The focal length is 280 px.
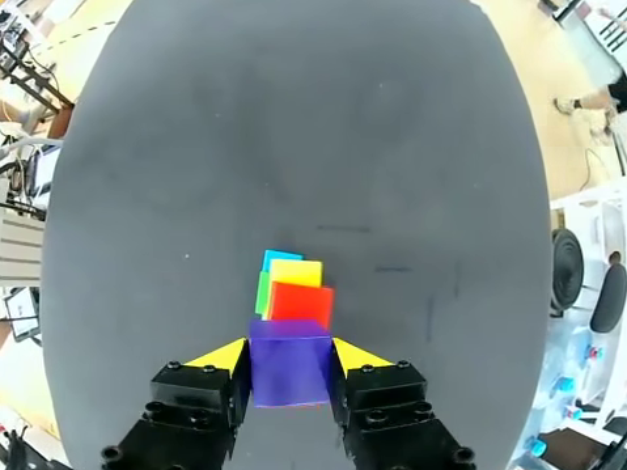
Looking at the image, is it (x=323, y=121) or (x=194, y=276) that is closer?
(x=194, y=276)

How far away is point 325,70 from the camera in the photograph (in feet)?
0.915

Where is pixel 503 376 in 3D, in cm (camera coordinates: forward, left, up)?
(25.0, -23.9, -17.2)

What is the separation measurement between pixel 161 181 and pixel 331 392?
25.1 cm

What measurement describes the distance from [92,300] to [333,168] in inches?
11.66

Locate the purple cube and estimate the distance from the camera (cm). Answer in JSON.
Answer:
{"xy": [291, 373], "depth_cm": 9.9}

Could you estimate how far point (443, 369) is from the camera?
0.247m

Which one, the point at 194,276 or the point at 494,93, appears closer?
the point at 194,276

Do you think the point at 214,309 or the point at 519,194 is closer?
the point at 214,309

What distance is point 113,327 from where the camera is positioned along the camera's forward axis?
0.224m

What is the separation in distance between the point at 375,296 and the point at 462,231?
4.75 inches

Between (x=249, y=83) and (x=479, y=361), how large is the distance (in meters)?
0.408

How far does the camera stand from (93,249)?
23.3 centimetres

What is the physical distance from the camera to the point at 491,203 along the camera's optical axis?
0.899 ft

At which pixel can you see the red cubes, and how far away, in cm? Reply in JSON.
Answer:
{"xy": [299, 303], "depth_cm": 14.6}

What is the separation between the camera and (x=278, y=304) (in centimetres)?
14.5

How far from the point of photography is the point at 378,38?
0.293 meters

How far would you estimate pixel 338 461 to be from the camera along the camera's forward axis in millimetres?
225

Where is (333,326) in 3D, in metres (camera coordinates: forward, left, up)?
(0.245, -0.019, -0.084)
